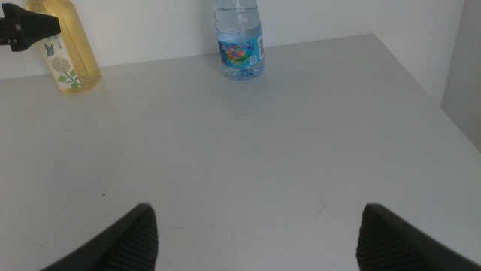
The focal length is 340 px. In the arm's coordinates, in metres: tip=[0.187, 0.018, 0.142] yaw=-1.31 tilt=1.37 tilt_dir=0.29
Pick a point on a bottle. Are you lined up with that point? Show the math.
Bottle: at (237, 19)
Spot straight below the gripper: below the image
Error right in the image ≈ -0.016 m
Error up in the image ≈ 0.398 m
Image right, in the arm's axes = (cos(yaw), sin(yaw)) = (cos(-1.31), sin(-1.31)) = (0.258, -0.966)
Image up, in the arm's axes = (-sin(yaw), cos(yaw)) = (0.966, 0.258)
Move = error right × image right + error up × image up = -0.016 × (0.258, -0.966) + 0.398 × (0.966, 0.258) = (0.380, 0.118) m
Goal = tip + move = (0.187, 0.018) + (0.380, 0.118) = (0.567, 0.136) m
Length of the move = √(0.380² + 0.118²) = 0.398 m
Lined up (within 0.02 m)? 0.398 ≥ 0.02, so no
